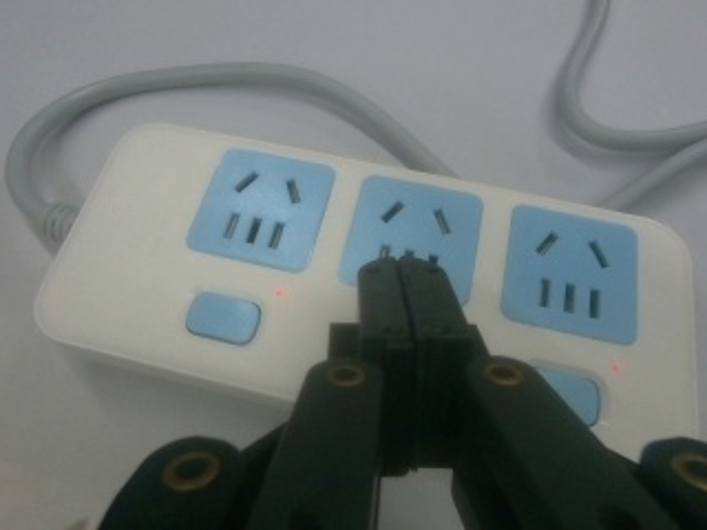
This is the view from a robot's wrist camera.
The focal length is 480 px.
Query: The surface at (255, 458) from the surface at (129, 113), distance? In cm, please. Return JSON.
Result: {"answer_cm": 16.6}
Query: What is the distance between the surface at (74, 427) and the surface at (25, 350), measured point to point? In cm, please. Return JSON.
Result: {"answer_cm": 3.1}
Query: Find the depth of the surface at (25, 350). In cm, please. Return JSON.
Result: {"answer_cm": 14.8}
